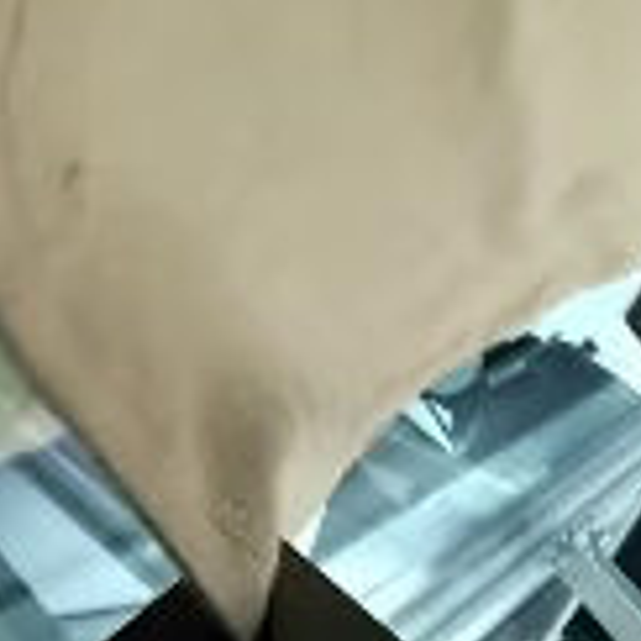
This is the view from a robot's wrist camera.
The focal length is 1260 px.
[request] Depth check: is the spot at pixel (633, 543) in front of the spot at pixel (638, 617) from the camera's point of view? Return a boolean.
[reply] false
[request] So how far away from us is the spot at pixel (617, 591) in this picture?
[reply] about 55.5 centimetres
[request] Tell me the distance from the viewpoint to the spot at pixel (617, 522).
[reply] about 67.8 centimetres
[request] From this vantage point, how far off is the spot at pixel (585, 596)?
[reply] about 55.9 centimetres
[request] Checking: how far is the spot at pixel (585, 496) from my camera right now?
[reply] about 60.1 centimetres
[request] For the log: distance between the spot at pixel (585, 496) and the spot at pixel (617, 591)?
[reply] about 5.8 centimetres
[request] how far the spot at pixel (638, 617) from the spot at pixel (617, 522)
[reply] about 13.8 centimetres
